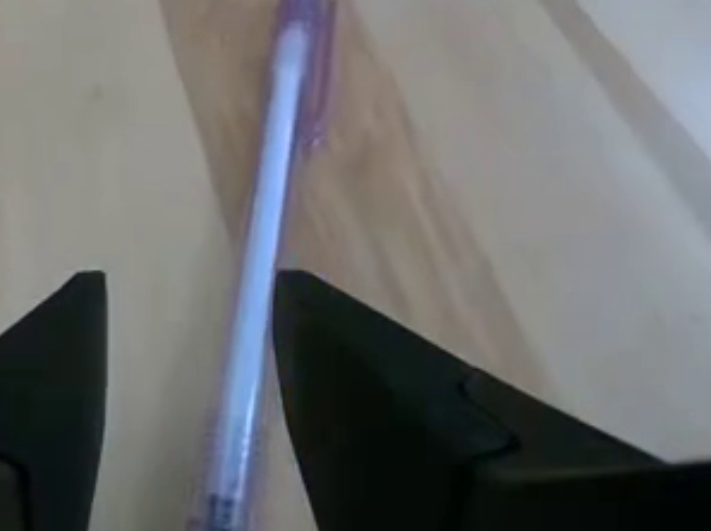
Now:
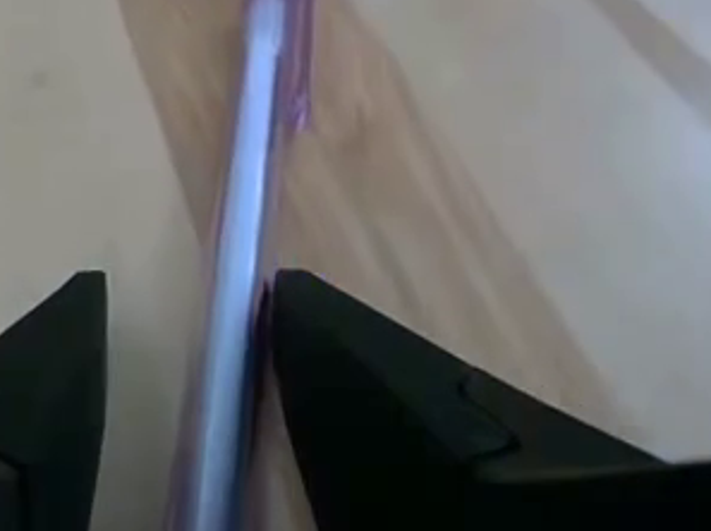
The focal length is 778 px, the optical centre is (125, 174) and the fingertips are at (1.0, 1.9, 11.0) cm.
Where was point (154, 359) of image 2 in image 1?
[190, 353]
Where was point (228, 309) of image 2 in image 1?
[251, 308]
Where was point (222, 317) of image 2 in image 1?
[245, 315]
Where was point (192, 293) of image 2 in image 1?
[224, 292]
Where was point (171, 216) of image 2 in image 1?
[208, 224]
